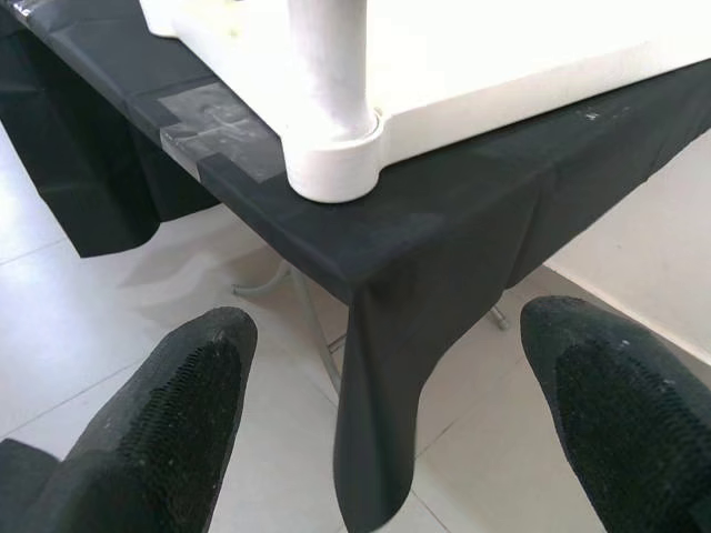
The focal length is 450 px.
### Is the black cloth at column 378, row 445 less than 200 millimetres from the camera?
nope

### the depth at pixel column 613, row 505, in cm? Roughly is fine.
7 centimetres

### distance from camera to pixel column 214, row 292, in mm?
1004 millimetres

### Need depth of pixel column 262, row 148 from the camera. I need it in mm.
303 millimetres

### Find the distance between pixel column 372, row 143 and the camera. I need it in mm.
246 millimetres

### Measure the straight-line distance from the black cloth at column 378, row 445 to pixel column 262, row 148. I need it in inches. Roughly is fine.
8 inches

